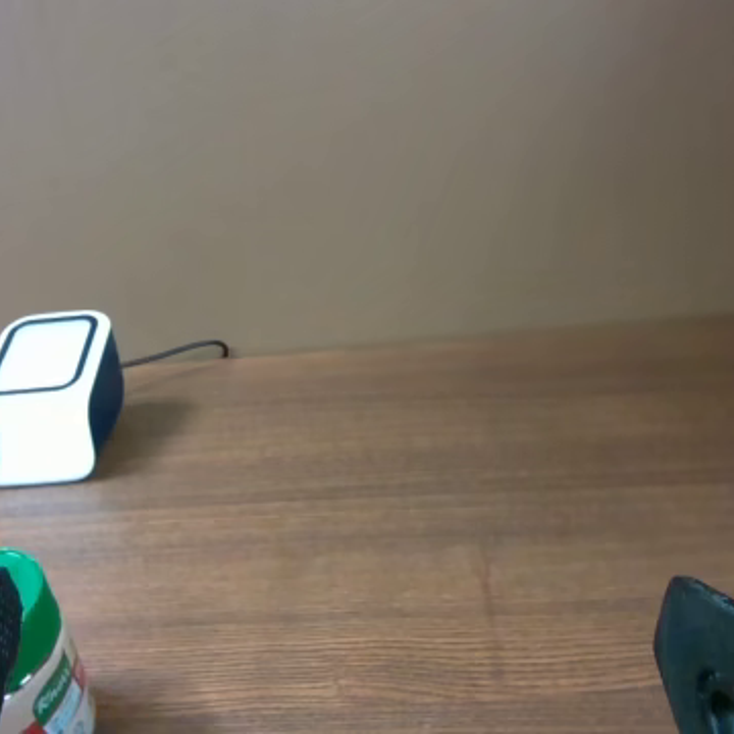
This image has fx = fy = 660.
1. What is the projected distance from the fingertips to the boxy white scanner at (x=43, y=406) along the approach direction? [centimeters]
About 32.9 cm along the axis.
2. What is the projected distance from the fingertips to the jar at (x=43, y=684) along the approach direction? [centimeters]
About 10.2 cm along the axis.
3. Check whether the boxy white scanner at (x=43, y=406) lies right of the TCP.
No.
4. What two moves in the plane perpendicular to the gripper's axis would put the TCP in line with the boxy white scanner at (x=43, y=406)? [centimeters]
The gripper should go 20.6 cm left and 14.4 cm down.
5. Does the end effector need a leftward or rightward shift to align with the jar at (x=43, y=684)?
Confirmed: left.
